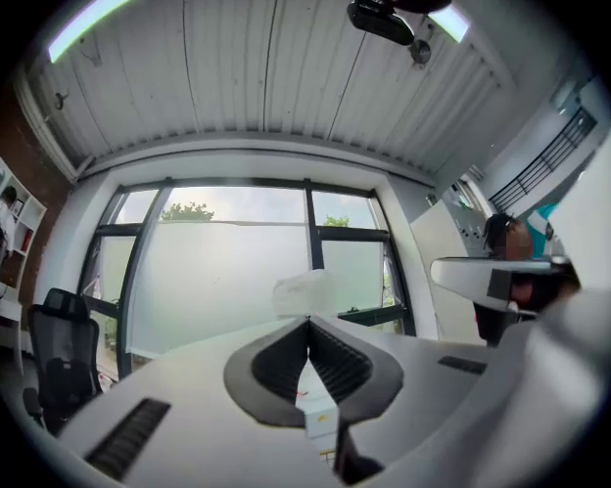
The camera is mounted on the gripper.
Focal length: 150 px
What's the depth of pixel column 244, row 256 in this frame?

Pixel column 244, row 256 sits about 1.21 metres away.

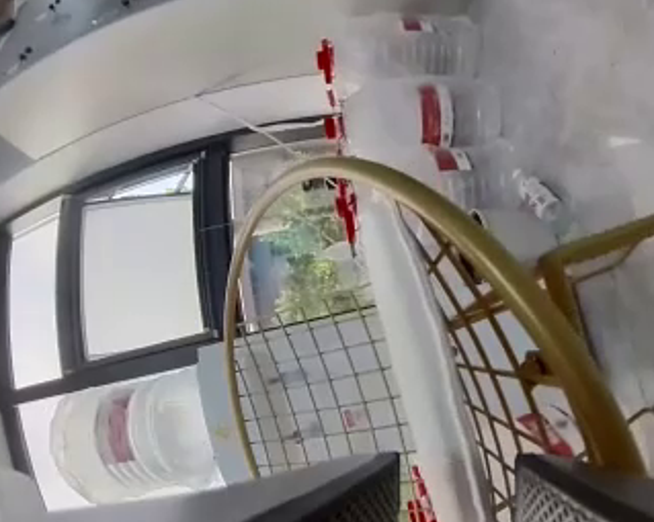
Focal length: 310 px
What's the depth of pixel column 638, row 54 in this frame?

Pixel column 638, row 54 sits about 0.31 metres away.

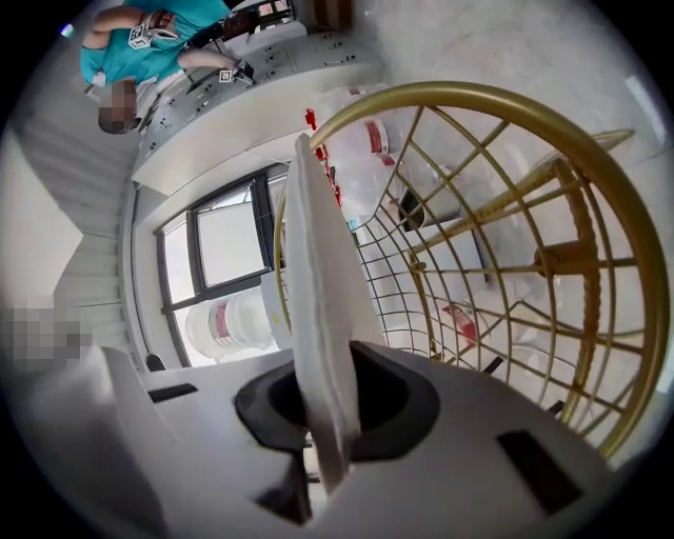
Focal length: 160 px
What's the depth of pixel column 233, row 162 in this frame?

Pixel column 233, row 162 sits about 0.96 metres away.

